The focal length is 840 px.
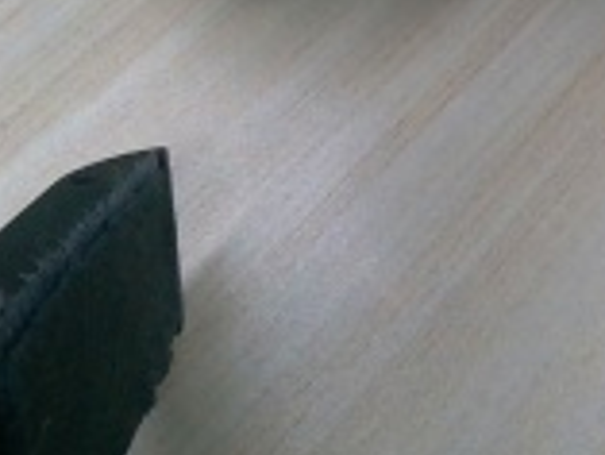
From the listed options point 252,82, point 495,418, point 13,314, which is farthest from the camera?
point 252,82

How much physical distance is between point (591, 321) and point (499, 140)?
0.090 ft

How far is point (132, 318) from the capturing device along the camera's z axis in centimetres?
8.2

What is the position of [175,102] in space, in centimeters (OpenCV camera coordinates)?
(-1.8, -1.8, 12.2)

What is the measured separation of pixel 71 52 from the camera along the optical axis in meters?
0.127

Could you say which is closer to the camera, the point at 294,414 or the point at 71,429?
the point at 71,429

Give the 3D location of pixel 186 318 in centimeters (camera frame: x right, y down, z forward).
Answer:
(-1.4, 1.1, 10.9)

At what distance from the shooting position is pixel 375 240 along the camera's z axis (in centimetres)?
10.9

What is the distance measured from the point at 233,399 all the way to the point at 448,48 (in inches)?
2.22

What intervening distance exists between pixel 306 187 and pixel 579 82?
4.1 centimetres

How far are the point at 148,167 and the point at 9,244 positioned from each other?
18 mm

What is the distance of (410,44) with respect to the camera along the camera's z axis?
12.0 centimetres

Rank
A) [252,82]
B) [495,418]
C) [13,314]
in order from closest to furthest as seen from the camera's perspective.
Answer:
[13,314]
[495,418]
[252,82]

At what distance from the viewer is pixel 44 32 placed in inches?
5.09

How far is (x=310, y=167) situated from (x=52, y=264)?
51mm

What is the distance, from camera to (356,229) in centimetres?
11.0

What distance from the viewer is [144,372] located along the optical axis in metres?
0.085

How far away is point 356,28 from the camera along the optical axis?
0.122 metres

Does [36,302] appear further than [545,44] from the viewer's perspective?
No

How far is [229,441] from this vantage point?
10.3cm

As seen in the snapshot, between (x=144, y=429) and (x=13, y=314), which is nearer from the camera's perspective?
(x=13, y=314)

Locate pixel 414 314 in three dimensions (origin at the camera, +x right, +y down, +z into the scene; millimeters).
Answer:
(14, 11, 105)
